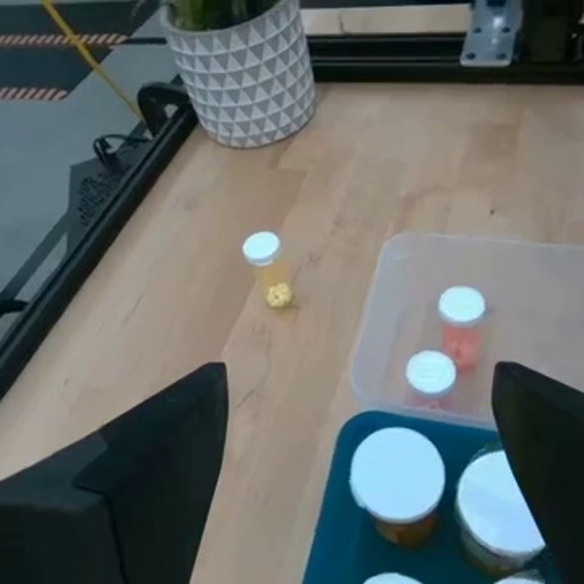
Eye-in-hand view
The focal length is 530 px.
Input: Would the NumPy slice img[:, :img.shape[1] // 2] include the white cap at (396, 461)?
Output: no
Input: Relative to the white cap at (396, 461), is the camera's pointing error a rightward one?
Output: no
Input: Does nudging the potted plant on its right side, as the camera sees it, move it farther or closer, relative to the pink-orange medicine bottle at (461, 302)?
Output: farther
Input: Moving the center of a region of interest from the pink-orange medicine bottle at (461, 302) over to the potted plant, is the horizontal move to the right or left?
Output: left
